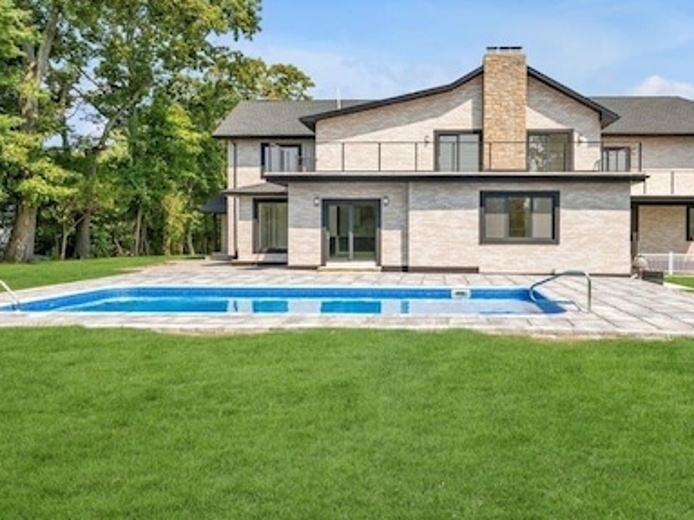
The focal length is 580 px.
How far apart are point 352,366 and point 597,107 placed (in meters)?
15.1

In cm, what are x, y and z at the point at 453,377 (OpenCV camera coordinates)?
(105, 113, 560)

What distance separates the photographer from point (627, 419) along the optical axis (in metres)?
4.39

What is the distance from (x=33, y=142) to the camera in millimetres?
22486

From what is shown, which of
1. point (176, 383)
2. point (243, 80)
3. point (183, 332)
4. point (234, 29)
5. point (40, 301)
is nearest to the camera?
point (176, 383)

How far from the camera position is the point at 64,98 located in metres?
26.3

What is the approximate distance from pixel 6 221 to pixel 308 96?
19606mm

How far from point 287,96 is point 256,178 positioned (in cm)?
1666

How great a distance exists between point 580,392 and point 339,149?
49.6 ft

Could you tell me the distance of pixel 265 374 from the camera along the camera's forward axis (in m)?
5.91

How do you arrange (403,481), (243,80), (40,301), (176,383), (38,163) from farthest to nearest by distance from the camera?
(243,80) > (38,163) > (40,301) > (176,383) > (403,481)

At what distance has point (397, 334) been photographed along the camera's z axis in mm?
7480

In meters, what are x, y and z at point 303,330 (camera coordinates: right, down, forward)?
(-0.53, 0.91, 7.80)

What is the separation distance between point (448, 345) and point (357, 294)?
6.50 metres

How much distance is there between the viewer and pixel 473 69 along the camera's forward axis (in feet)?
59.1

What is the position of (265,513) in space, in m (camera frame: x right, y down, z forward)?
(-0.43, 1.39, 3.38)

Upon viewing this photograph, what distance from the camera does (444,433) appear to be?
14.3 feet

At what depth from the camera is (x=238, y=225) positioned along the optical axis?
78.7ft

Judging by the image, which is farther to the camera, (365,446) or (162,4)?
(162,4)

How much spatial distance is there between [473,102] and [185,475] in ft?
54.5

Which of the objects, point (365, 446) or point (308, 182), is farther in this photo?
point (308, 182)

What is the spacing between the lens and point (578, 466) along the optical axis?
370 cm
